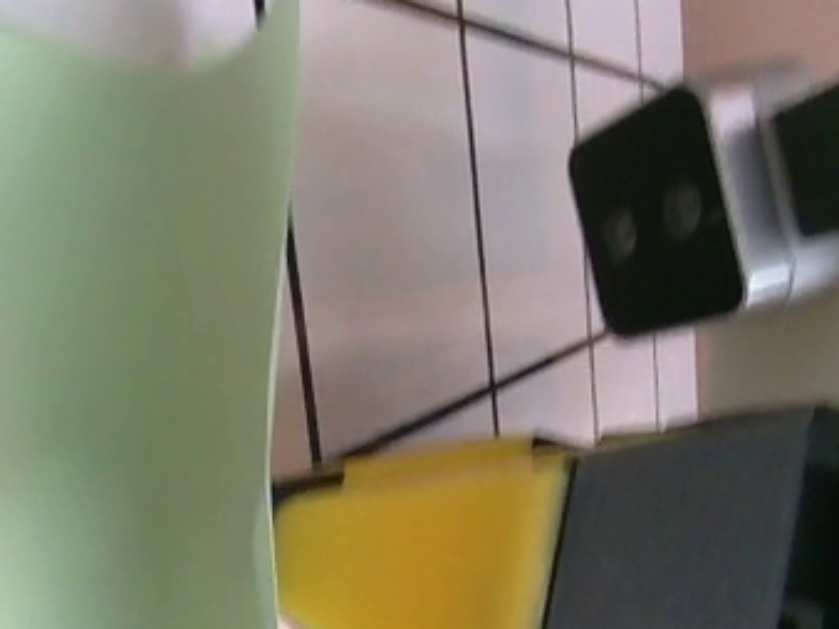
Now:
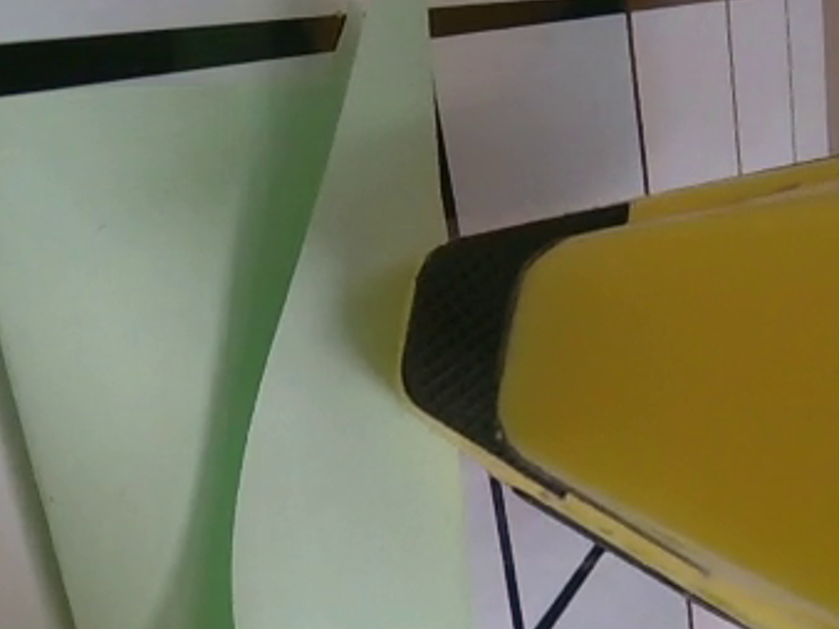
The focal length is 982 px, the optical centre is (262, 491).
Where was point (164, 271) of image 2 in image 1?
[23, 26]
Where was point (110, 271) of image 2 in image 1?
out of view
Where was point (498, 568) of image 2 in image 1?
[298, 388]
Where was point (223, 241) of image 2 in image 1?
[72, 28]
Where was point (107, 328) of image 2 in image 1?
out of view
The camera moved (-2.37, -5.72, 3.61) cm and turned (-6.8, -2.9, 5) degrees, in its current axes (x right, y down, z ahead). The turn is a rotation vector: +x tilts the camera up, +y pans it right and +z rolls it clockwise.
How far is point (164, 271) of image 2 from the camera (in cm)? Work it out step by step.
Match in image 1: (23, 26)
Lens distortion: small
Without the rotation = (23, 26) rotated by (6.8, 2.9, -5) degrees = (15, -96)
Shift in y = -96 − 271 = -367 px
Pixels from centre = -96 − 491 = -587 px
Depth = (focal length × move down − pixels from centre × move ahead) / shift = (982 × (-5.72) − (-587) × 3.61) / (-367) = (-5617.04 − (-2119.07)) / (-367) = -3497.97 / (-367) = 9.5 cm
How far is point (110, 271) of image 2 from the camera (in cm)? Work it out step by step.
Match in image 1: out of view, so can't triangulate
Estimated depth ≈ 8.8 cm
